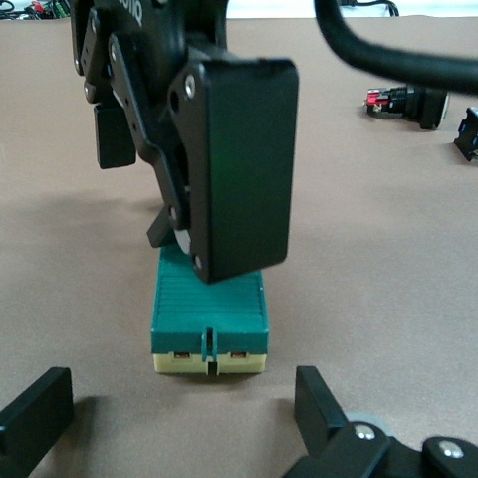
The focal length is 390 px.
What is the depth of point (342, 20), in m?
0.091
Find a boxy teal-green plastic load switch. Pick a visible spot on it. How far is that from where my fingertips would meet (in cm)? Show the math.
Where the fingertips would meet: pixel (182, 389), depth ~ 16.4 cm
Boxy teal-green plastic load switch: pixel (208, 328), depth ~ 14.0 cm
Forward = object depth - fingertip depth = 14.0 - 16.4 = -2.4 cm
Right of the fingertips ~ 1.1 cm
Down from the fingertips ~ -3.2 cm
Distance = sqrt(forward**2 + right**2 + down**2) = sqrt((-2.4)**2 + 1.1**2 + (-3.2)**2) = 4.1 cm
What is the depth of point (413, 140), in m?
0.314
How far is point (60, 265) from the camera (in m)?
0.204
